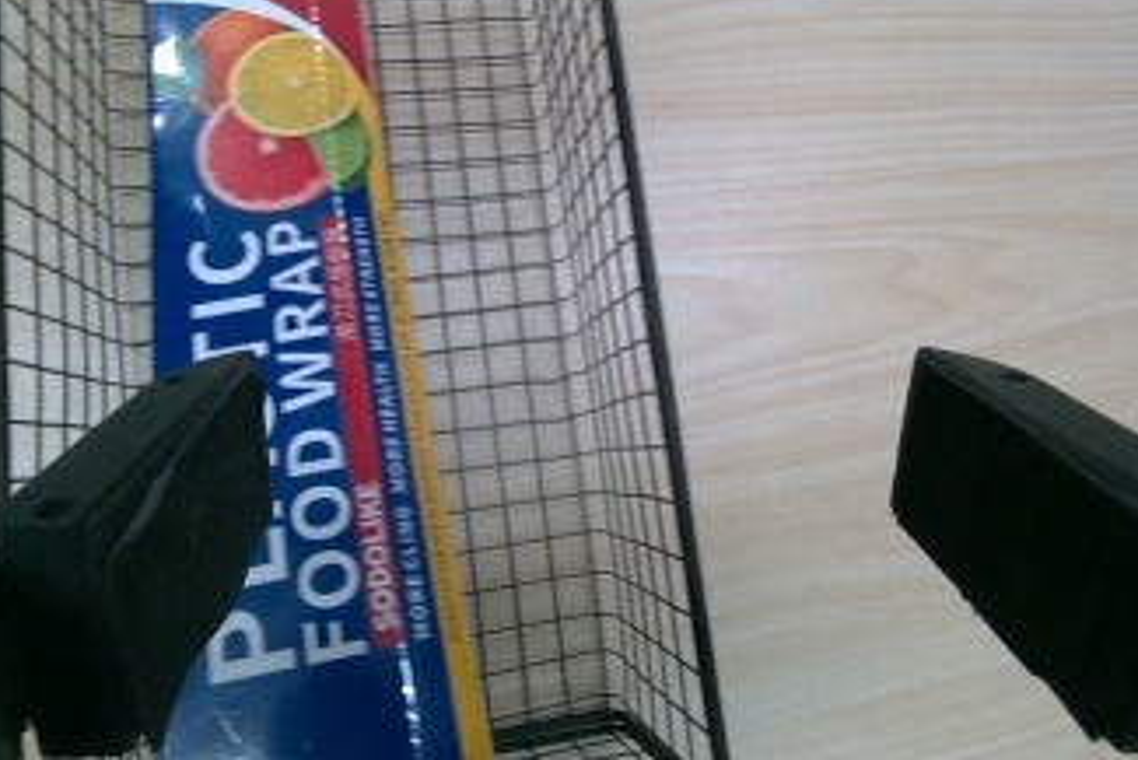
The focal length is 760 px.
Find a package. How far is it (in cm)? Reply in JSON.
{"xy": [330, 677], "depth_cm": 12.1}
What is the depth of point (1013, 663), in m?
0.264
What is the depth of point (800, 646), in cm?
25.3
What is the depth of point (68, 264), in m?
0.233
